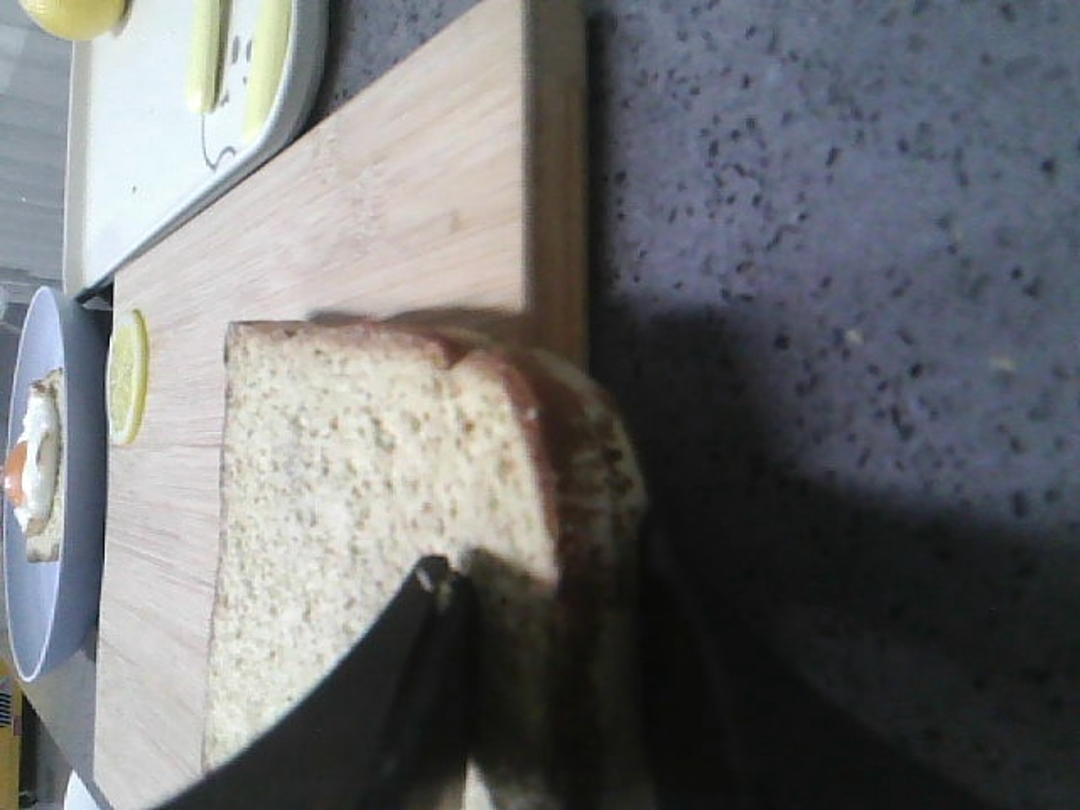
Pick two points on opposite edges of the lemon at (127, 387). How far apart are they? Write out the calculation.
Physical size: about 5.7 cm
Edge pixels: (127, 311), (127, 442)
Apparent size = 442 - 311 = 131 px
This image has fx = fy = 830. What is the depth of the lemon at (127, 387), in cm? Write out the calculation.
Depth = focal length * physical size / apparent size = 830 * 5.7 / 131 = 36.1 cm
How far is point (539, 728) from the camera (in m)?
0.10
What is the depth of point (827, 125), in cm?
12.2
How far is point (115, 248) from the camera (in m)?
0.47
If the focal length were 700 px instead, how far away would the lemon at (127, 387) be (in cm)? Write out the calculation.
Depth = focal length * physical size / apparent size = 700 * 5.7 / 131 = 30.5 cm
